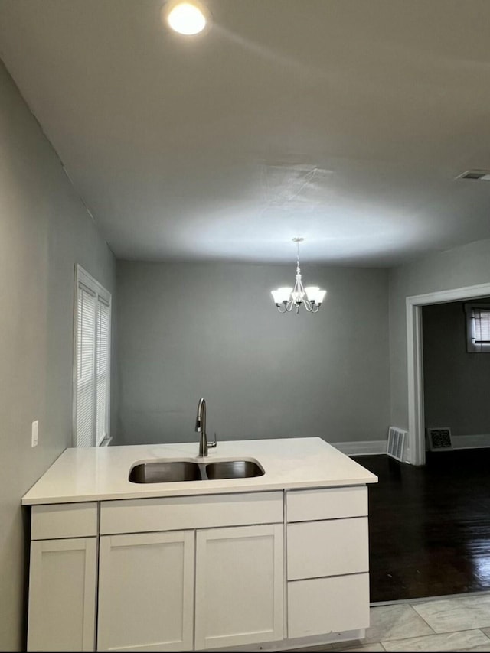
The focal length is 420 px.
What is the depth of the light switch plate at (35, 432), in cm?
196.9
